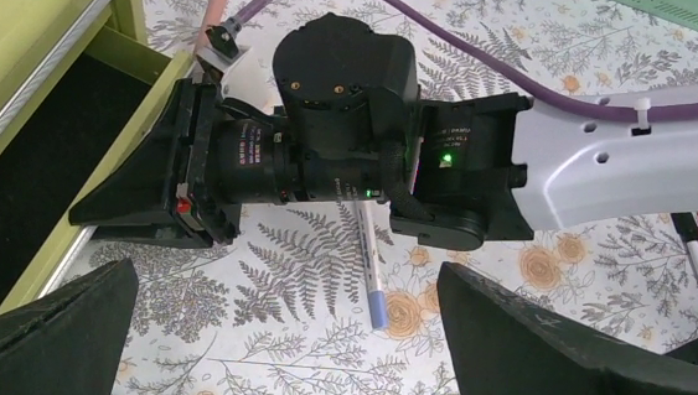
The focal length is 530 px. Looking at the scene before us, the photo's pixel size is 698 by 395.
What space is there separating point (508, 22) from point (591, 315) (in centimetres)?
33.2

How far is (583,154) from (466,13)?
393 millimetres

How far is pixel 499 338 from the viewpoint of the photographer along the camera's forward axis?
0.109 meters

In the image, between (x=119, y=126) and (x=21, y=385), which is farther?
(x=119, y=126)

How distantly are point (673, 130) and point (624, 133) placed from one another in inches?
0.77

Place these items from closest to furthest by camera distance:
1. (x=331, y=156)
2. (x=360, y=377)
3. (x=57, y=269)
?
(x=331, y=156) → (x=57, y=269) → (x=360, y=377)

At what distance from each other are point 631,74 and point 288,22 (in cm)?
39.7

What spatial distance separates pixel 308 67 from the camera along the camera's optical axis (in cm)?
26.4

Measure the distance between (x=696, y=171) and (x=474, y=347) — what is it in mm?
188

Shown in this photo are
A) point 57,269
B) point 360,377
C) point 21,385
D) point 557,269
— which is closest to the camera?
point 21,385

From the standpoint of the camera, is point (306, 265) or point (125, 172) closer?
point (125, 172)

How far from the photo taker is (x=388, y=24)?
0.583 m

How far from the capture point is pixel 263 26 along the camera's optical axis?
21.23 inches

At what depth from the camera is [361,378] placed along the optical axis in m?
0.425

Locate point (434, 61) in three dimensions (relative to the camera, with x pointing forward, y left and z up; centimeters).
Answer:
(57.7, -8.8, 14.4)

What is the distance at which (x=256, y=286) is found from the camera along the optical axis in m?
0.431

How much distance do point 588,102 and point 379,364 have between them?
256 millimetres

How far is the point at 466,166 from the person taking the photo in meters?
0.303

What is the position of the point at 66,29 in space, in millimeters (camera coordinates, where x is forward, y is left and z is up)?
(297, 166, 99)

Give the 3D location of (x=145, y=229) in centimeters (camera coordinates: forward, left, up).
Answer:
(34.8, 13.8, -2.2)

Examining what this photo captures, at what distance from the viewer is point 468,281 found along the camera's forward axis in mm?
128

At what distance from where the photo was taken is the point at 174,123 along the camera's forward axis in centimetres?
34.1

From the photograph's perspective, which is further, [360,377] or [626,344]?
[360,377]
